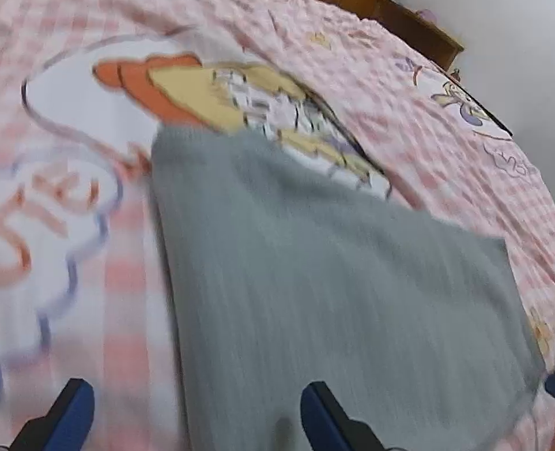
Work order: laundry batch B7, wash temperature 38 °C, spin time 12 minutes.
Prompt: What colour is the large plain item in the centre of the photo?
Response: Grey

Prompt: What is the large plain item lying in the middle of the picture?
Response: It is a piece of soft fabric, possibly a folded garment.

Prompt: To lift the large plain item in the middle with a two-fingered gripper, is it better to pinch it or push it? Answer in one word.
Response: Pinch

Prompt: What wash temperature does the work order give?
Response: 38 °C

Prompt: Who's farther from the camera here, the point seen at 325,314 or pixel 76,408?
Response: The point seen at 325,314

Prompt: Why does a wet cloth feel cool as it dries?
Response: Evaporating water takes heat away from the cloth.

